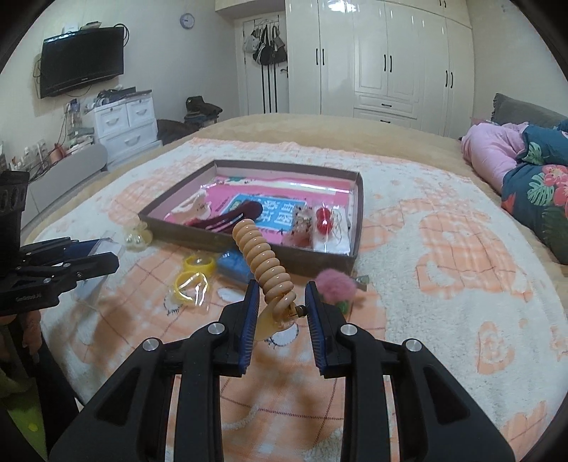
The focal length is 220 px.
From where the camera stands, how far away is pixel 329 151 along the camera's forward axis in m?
0.583

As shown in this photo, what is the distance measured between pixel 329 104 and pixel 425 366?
2.765m

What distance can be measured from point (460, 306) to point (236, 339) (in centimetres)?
23.2

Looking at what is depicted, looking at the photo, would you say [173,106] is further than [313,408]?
Yes

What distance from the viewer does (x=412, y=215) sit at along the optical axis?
1.013 ft

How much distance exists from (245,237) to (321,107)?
8.846 ft

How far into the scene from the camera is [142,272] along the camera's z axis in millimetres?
224

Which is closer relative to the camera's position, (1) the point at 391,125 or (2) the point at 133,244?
(2) the point at 133,244

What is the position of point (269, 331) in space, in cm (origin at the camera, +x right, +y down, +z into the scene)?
(-0.7, 5.8, 12.0)

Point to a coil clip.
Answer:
(265,261)

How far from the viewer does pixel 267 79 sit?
2678mm

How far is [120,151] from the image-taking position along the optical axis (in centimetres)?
114.5

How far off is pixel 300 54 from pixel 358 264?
2.778 m

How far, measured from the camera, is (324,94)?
7.178ft

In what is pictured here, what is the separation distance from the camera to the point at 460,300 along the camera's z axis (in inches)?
6.75

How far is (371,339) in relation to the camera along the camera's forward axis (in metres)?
0.070

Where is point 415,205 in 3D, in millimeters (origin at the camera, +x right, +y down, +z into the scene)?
(235, -50, 331)

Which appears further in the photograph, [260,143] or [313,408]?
[260,143]
